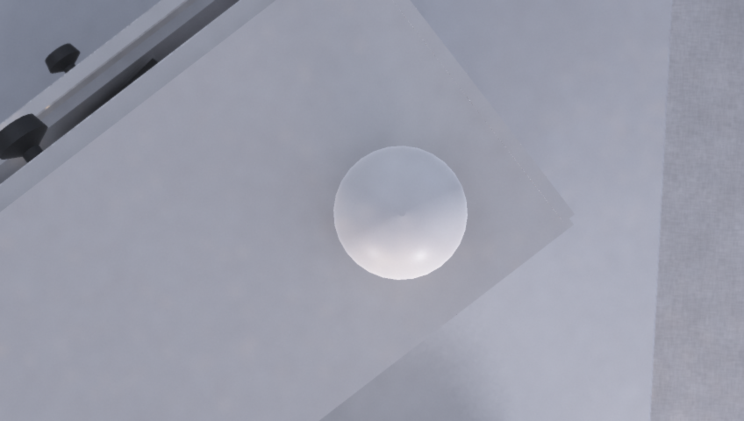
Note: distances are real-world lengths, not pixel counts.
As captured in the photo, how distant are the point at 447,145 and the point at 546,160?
43.4 cm

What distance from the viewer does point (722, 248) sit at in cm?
169.3

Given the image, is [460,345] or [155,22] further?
[460,345]

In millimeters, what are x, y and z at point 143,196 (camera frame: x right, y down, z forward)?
(-103, -6, 518)

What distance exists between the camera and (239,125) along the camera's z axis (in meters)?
0.518

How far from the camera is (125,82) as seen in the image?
890mm

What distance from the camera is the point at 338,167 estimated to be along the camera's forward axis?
0.518 m

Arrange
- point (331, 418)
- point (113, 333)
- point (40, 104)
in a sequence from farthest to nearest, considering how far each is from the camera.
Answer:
point (331, 418)
point (40, 104)
point (113, 333)

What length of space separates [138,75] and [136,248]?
377 millimetres

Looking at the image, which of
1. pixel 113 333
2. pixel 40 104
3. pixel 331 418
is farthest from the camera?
pixel 331 418

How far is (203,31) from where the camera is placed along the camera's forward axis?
52.6 cm

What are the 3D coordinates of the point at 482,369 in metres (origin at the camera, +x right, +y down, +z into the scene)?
(0.090, 0.130, 0.937)

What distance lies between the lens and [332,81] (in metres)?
0.518

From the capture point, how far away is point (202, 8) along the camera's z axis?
85.4 centimetres

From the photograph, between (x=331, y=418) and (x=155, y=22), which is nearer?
(x=155, y=22)

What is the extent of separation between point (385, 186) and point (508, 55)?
500 millimetres

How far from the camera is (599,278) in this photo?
93.8 cm

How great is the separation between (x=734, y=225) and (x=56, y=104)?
3.762 feet

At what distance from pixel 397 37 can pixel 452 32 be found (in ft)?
1.408

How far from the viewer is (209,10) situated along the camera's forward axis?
0.871 m

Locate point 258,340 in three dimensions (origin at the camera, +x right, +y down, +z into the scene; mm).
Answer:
(-51, 59, 517)

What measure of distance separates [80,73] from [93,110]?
0.066 meters

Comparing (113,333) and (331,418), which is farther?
(331,418)
